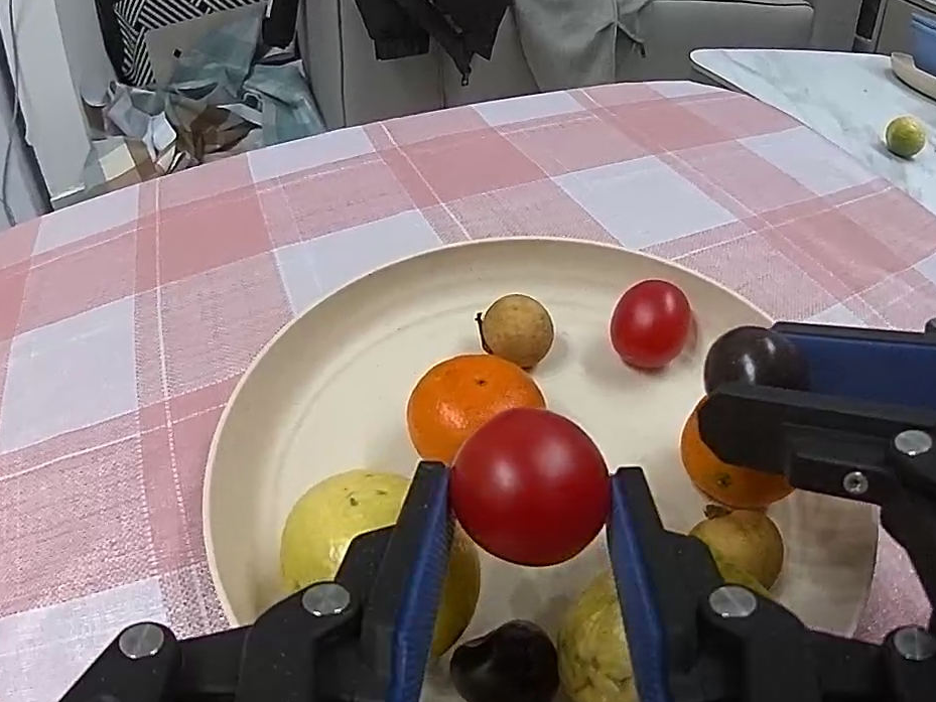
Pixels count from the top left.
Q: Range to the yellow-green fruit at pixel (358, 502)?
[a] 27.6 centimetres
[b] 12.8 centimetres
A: [b]
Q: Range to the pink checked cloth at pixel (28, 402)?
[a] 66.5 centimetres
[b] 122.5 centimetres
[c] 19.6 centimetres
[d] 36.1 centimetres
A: [c]
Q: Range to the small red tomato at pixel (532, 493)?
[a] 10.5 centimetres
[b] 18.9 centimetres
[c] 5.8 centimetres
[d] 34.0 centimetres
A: [a]
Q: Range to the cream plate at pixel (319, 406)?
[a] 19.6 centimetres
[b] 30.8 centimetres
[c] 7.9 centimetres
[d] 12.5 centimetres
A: [a]
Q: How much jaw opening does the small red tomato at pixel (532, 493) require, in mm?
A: 28 millimetres.
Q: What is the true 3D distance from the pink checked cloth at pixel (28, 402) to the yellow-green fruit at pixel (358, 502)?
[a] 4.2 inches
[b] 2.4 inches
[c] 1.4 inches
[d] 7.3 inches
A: [d]
